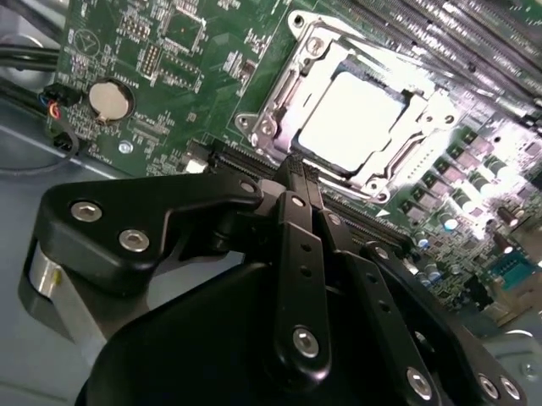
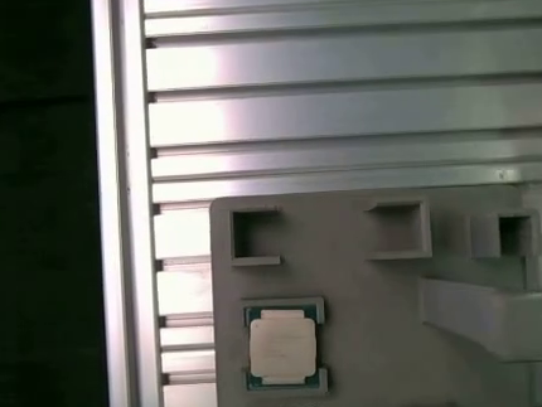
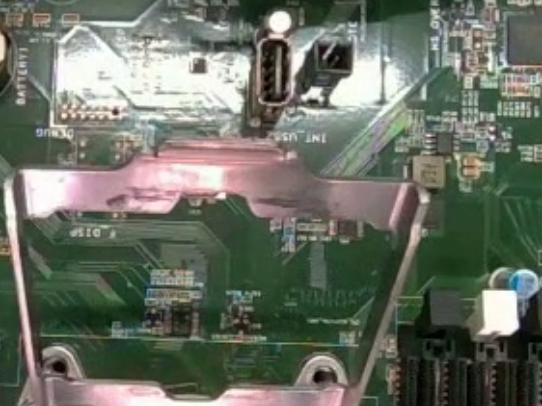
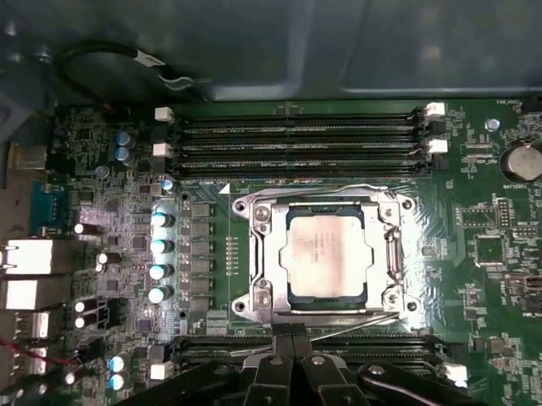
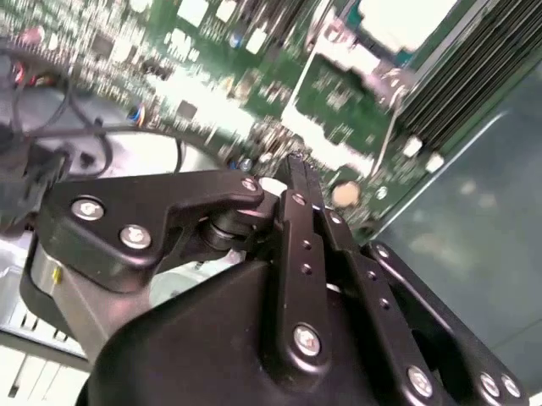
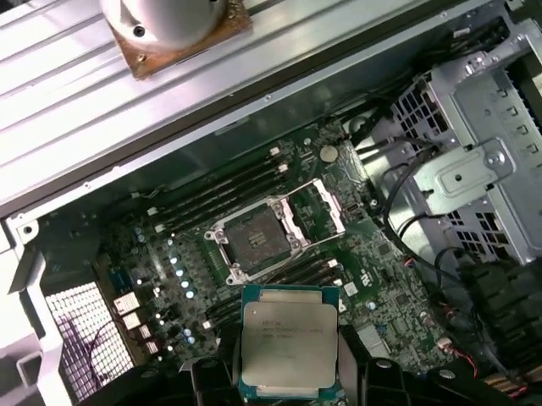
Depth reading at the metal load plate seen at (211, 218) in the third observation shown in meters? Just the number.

0.163

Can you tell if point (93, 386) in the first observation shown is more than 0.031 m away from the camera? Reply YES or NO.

YES.

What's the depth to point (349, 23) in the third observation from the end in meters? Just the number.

0.134

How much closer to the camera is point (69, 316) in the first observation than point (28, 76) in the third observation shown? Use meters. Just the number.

0.091

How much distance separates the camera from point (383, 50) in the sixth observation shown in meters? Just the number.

0.233

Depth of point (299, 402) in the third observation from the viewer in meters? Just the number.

0.157

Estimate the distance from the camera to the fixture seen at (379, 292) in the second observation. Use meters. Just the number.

0.341

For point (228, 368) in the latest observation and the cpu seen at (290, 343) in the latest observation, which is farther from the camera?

cpu seen at (290, 343) in the latest observation

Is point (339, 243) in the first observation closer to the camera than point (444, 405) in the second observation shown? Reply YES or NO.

YES.

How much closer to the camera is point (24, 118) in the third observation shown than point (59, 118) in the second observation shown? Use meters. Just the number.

1.045

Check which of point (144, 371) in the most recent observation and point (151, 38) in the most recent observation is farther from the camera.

point (151, 38) in the most recent observation

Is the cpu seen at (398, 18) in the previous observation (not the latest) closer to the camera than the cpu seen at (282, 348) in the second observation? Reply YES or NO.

YES.

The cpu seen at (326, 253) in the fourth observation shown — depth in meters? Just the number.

0.180

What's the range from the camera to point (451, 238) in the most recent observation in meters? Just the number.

0.390

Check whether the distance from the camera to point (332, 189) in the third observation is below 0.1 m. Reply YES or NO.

NO.

